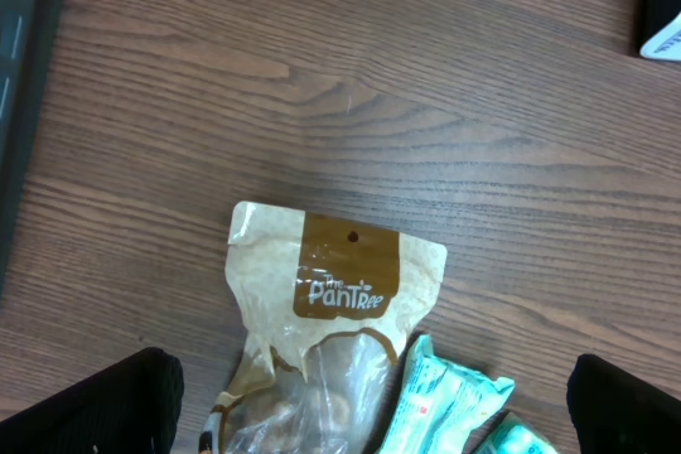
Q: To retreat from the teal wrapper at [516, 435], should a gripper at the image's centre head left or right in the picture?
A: Left
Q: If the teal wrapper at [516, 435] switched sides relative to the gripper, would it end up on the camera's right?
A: No
